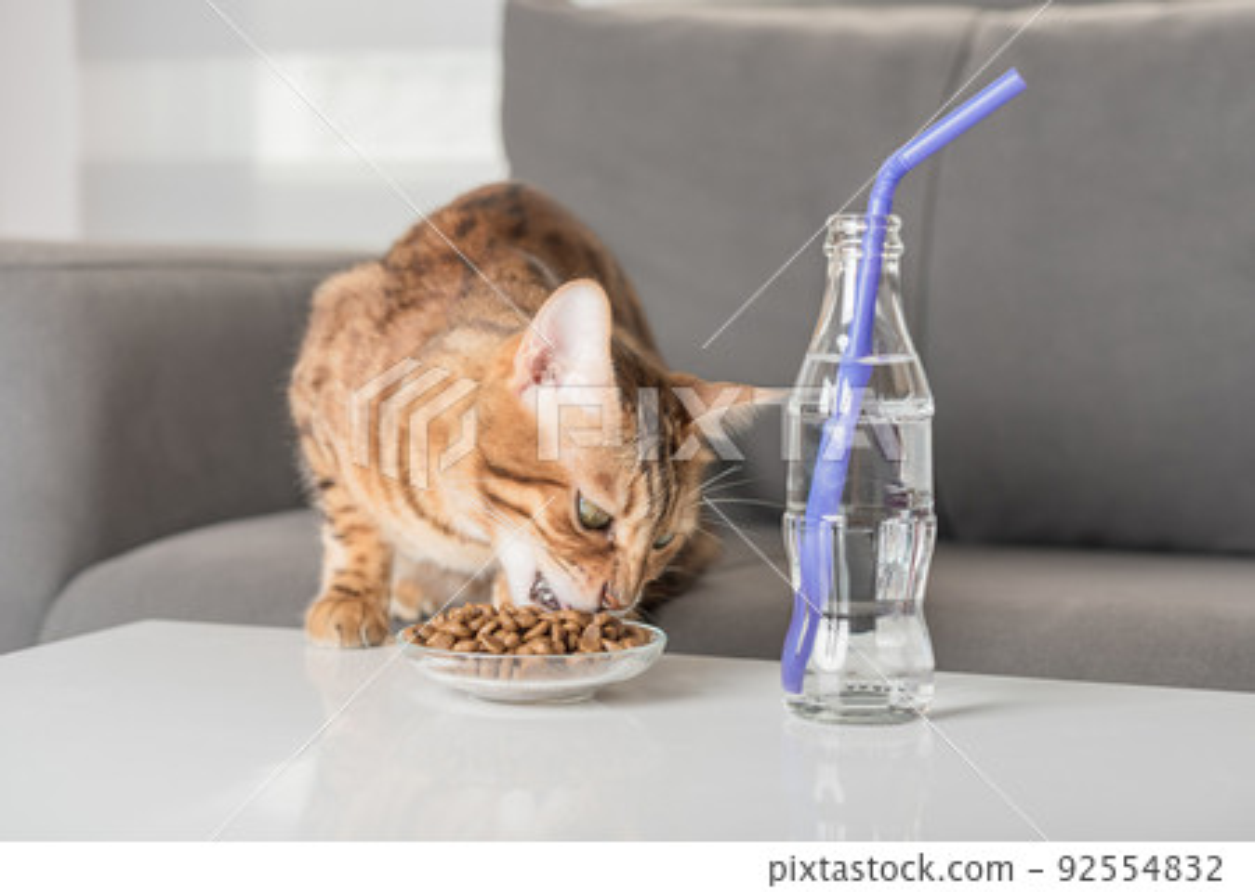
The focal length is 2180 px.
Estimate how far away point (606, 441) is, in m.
0.91
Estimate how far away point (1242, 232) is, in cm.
120.4
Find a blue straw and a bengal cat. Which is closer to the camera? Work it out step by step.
Blue straw: pixel (860, 372), depth ≈ 81.5 cm
Bengal cat: pixel (486, 425), depth ≈ 97.4 cm
Depths: 81.5 < 97.4
Closer: blue straw
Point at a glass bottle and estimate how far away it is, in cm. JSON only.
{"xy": [868, 511], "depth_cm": 83.6}
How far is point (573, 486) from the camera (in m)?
0.92
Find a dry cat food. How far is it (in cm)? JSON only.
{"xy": [525, 631], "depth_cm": 85.5}
